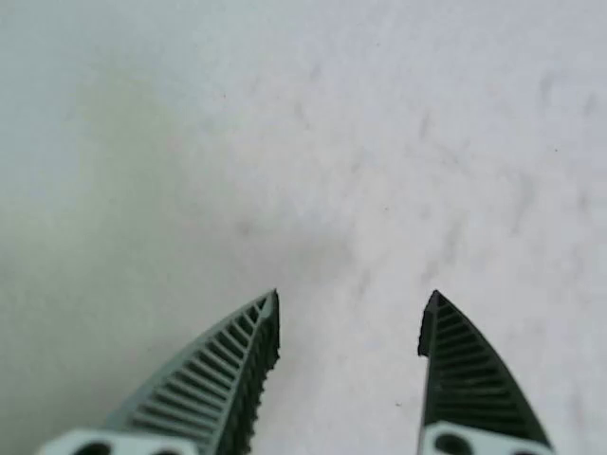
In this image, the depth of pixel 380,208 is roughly 17.6 centimetres.
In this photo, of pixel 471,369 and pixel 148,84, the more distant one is pixel 148,84.
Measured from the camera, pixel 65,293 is 18.1 centimetres away.
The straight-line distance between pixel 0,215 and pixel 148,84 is 8.8 centimetres.
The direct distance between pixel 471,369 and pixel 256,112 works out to 13.9 centimetres.
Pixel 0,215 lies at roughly 19.1 centimetres from the camera.
